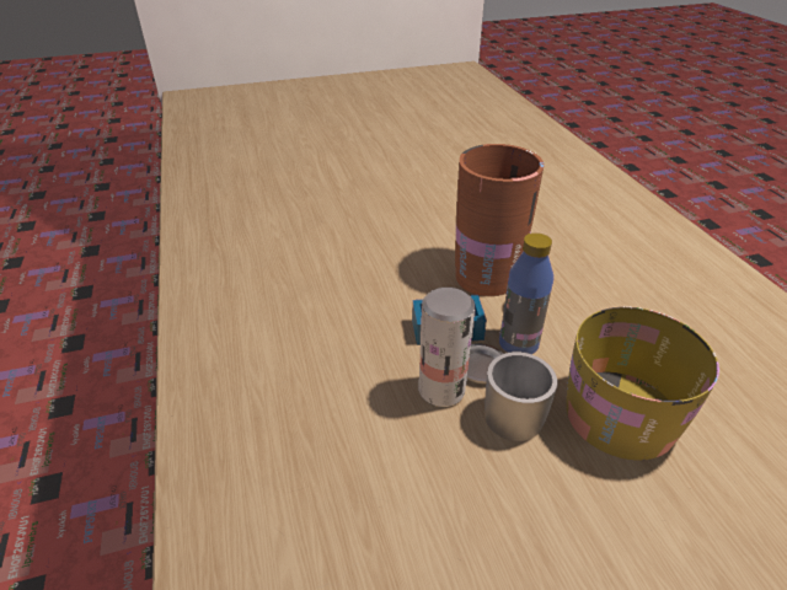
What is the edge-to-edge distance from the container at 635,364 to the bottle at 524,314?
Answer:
0.056 m
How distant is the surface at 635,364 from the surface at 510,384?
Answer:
0.150 m
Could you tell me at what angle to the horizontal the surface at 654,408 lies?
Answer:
89°
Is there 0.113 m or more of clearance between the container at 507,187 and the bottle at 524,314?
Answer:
no
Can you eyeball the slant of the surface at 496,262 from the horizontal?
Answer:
87°
